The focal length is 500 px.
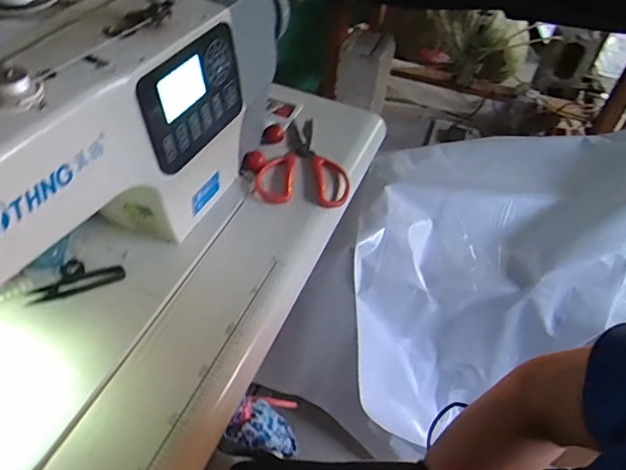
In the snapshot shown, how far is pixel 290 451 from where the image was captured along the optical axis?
0.690 meters

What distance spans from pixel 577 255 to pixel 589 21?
74.3 centimetres

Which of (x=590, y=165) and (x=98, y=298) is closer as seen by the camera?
(x=98, y=298)

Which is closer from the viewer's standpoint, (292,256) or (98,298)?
(98,298)

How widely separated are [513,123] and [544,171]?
1.112 metres

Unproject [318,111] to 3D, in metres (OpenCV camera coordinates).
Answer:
(0.009, -0.201, 0.823)

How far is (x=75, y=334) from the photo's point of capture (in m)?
0.513

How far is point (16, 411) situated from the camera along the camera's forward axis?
0.453 m

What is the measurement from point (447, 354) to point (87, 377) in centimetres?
65.0

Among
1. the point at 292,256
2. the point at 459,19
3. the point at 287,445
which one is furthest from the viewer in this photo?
the point at 459,19

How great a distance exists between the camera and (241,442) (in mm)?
679

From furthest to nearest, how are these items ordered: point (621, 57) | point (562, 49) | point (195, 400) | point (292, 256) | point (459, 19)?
point (621, 57)
point (459, 19)
point (562, 49)
point (292, 256)
point (195, 400)

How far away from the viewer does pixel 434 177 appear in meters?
0.980

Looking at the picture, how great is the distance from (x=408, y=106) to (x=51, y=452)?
206.4cm

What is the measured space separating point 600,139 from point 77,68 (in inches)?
37.39

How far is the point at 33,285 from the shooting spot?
52.7cm

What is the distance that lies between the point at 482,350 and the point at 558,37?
1.398 metres

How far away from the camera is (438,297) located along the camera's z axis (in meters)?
0.870

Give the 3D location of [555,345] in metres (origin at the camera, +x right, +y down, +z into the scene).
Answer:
(0.420, 0.191, 0.873)

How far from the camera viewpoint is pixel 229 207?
0.651m

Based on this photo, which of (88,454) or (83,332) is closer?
(88,454)

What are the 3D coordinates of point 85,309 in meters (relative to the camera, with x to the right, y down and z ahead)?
(-0.239, 0.078, 0.528)

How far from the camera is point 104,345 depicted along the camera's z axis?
0.507 m
